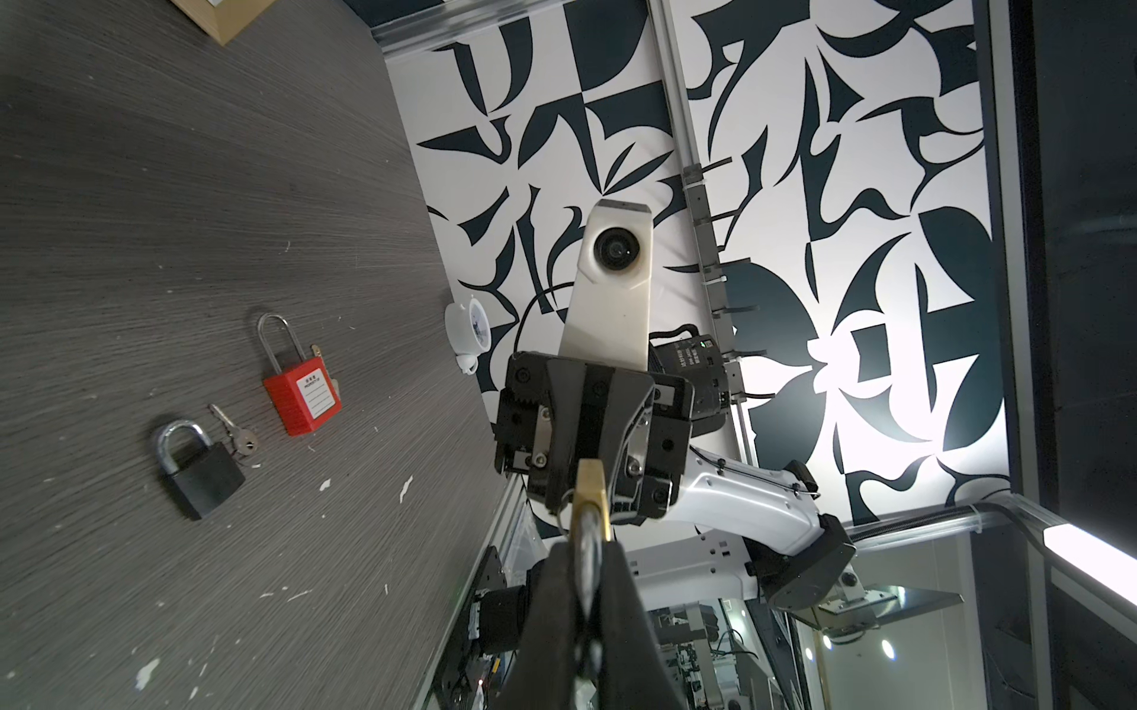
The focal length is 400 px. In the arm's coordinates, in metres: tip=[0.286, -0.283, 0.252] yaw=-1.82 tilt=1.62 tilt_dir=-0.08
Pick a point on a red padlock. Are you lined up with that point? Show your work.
Red padlock: at (305, 397)
Spot straight below the gripper: left of the image
Error right in the image ≈ -0.014 m (measured in the arm's xy plane; from this camera angle, the point appears right of the landing spot)
Error up in the image ≈ 0.201 m
Image right, in the arm's axes = (cos(yaw), sin(yaw)) = (cos(-1.82), sin(-1.82)) = (-0.247, -0.969)
Image up, in the arm's axes = (-sin(yaw), cos(yaw)) = (0.969, -0.247)
Move = error right · image right + error up · image up = -0.014 · (-0.247, -0.969) + 0.201 · (0.969, -0.247) = (0.198, -0.036) m
Goal = tip + move = (0.286, -0.283) + (0.198, -0.036) = (0.484, -0.319) m
Distance to move = √(0.198² + (-0.036)²) = 0.201 m
Lined up (within 0.02 m)? 0.201 ≥ 0.02, so no
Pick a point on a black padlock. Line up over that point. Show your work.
Black padlock: at (203, 484)
Spot straight below the gripper: left of the image
Error right in the image ≈ -0.002 m
Error up in the image ≈ 0.122 m
Image right, in the arm's axes = (cos(yaw), sin(yaw)) = (cos(-1.82), sin(-1.82)) = (-0.247, -0.969)
Image up, in the arm's axes = (-sin(yaw), cos(yaw)) = (0.969, -0.247)
Move = error right · image right + error up · image up = -0.002 · (-0.247, -0.969) + 0.122 · (0.969, -0.247) = (0.119, -0.028) m
Goal = tip + move = (0.286, -0.283) + (0.119, -0.028) = (0.405, -0.311) m
Distance to move = √(0.119² + (-0.028)²) = 0.122 m
Already lined up (within 0.02 m)? 0.122 ≥ 0.02, so no
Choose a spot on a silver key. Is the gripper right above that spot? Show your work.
Silver key: at (246, 442)
Spot straight below the gripper: left of the image
Error right in the image ≈ -0.007 m (measured in the arm's xy plane; from this camera angle, the point appears right of the landing spot)
Error up in the image ≈ 0.163 m
Image right, in the arm's axes = (cos(yaw), sin(yaw)) = (cos(-1.82), sin(-1.82)) = (-0.247, -0.969)
Image up, in the arm's axes = (-sin(yaw), cos(yaw)) = (0.969, -0.247)
Move = error right · image right + error up · image up = -0.007 · (-0.247, -0.969) + 0.163 · (0.969, -0.247) = (0.160, -0.033) m
Goal = tip + move = (0.286, -0.283) + (0.160, -0.033) = (0.446, -0.316) m
Distance to move = √(0.160² + (-0.033)²) = 0.163 m
Lined up (within 0.02 m)? 0.163 ≥ 0.02, so no
